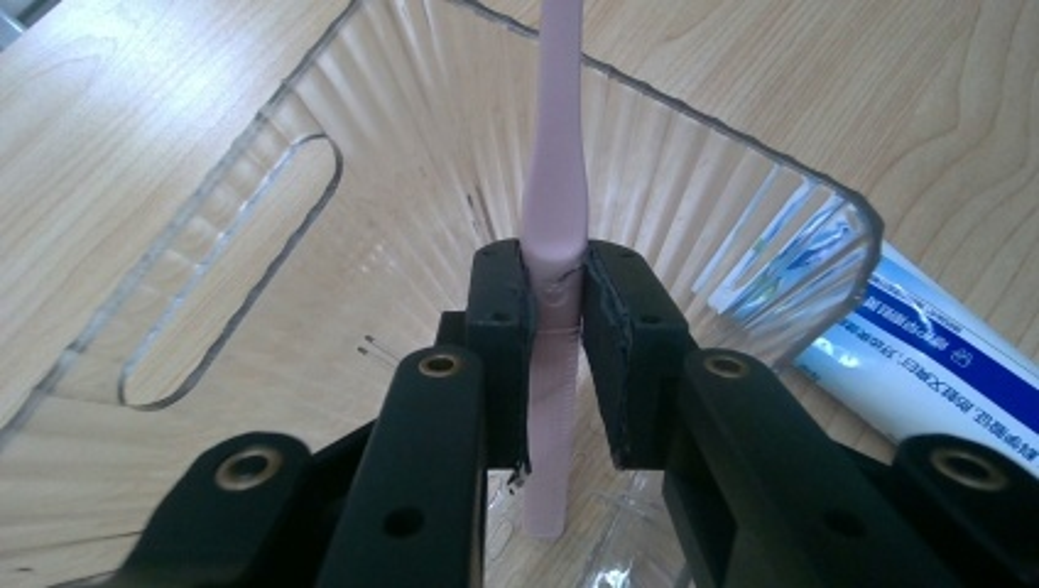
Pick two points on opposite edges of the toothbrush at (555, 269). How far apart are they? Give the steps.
True size ≈ 1.0 cm
Endpoints: (528, 269), (581, 269)
Size in the image = 581 - 528 = 53 px
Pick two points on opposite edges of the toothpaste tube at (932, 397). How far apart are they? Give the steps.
True size ≈ 4.1 cm
Endpoints: (899, 440), (986, 328)
Size in the image = sqrt((986 - 899)^2 + (440 - 328)^2) = 142 px
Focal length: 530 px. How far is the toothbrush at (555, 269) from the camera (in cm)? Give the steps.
Depth = focal length * true size / size in the image = 530 * 1.0 / 53 = 10.0 cm
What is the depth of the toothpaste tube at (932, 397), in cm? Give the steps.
Depth = focal length * true size / size in the image = 530 * 4.1 / 142 = 15.3 cm
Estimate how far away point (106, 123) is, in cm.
23.5
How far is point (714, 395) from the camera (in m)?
0.070
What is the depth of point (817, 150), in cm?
19.7
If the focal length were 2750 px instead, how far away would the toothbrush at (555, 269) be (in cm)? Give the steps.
Depth = focal length * true size / size in the image = 2750 * 1.0 / 53 = 51.9 cm
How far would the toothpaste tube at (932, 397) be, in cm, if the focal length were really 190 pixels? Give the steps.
Depth = focal length * true size / size in the image = 190 * 4.1 / 142 = 5.5 cm
